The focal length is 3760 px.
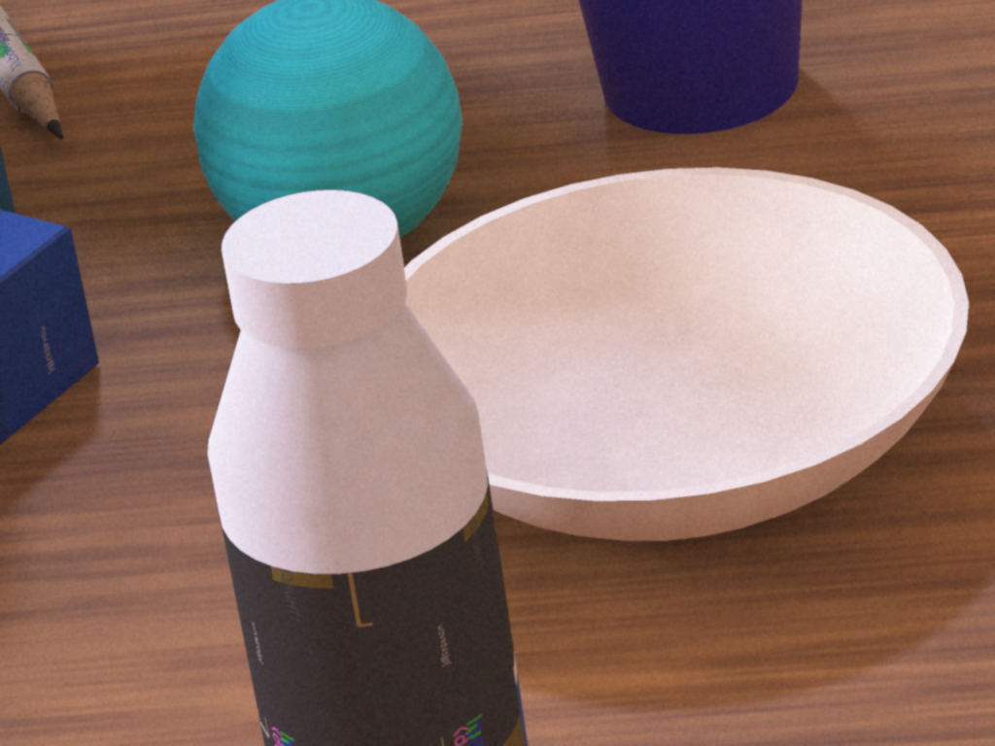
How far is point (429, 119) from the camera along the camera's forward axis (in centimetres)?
85.9

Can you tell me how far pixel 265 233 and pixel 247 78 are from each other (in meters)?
0.22

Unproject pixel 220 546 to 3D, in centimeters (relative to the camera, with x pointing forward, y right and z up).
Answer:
(79.6, -5.9, -3.7)

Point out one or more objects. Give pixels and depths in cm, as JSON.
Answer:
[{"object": "bottle", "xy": [356, 494], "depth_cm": 63.9}]

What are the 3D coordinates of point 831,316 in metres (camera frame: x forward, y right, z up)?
(0.821, 0.073, 0.012)

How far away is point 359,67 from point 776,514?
0.16 m

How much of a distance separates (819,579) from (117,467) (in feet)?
0.54

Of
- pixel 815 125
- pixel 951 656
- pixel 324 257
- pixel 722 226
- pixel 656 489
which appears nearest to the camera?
pixel 324 257

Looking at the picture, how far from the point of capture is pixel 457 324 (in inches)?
32.40

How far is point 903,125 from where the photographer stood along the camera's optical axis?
2.984 feet

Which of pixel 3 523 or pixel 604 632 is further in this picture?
pixel 3 523

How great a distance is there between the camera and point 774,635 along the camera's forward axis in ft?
2.45

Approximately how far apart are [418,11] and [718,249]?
181mm

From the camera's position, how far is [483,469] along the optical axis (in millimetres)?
660

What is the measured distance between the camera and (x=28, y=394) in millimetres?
842

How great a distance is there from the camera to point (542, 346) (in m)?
0.83

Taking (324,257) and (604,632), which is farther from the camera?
(604,632)

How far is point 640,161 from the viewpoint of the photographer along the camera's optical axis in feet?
2.99
